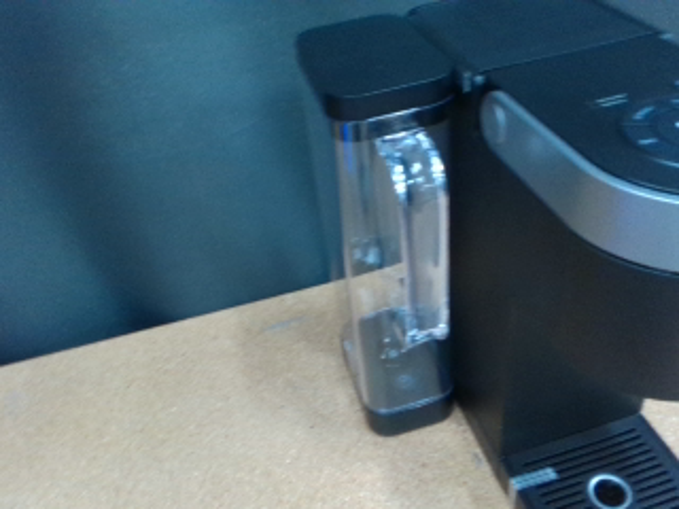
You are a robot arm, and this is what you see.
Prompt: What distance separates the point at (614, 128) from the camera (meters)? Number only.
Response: 0.291

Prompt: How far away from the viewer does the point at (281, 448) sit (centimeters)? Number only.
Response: 54.4

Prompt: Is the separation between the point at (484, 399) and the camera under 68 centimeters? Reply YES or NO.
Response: YES

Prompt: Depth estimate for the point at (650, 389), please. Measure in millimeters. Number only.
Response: 306

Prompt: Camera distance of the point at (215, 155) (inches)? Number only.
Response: 23.3

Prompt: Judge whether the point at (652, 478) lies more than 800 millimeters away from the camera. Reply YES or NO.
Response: NO

